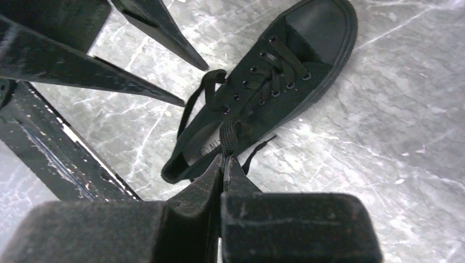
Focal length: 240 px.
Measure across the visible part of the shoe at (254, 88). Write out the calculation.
Physical span ≈ 7.7 cm
Opposite edges: (237, 66), (282, 123)
Span in the image = √((282 - 237)² + (123 - 66)²) = 73 px
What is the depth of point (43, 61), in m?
0.100
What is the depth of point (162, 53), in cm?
30.4
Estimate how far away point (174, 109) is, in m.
0.316
